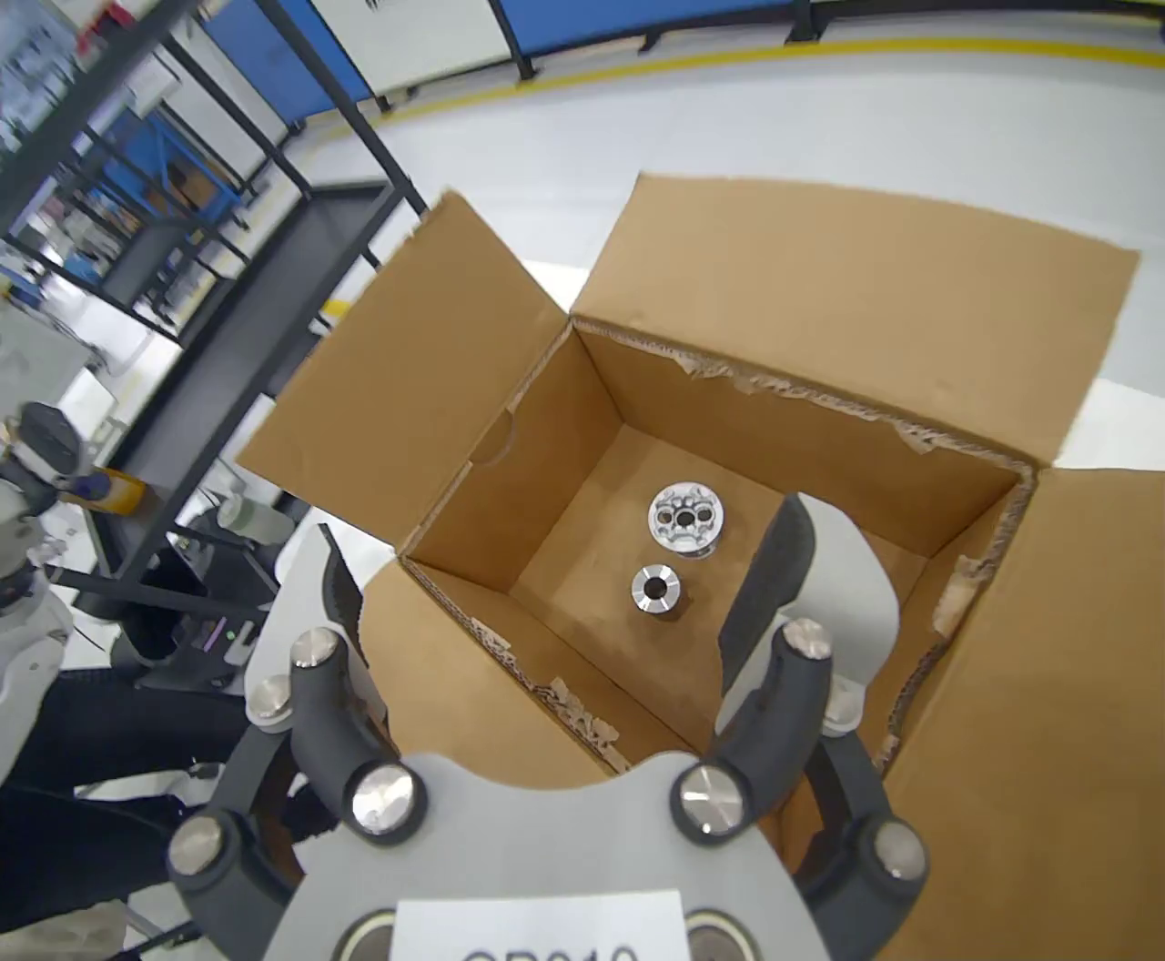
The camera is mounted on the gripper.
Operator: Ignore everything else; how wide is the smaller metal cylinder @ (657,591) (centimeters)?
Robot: Around 3.8 centimeters, I'd say.
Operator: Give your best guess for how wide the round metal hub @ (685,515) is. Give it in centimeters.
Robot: roughly 6.0 centimeters
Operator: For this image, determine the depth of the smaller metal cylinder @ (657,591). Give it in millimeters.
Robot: 351 millimeters or so.
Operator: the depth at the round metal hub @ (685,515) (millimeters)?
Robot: Depth: 350 millimeters.
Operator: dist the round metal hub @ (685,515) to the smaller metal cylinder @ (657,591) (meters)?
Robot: It comes to 0.065 meters.
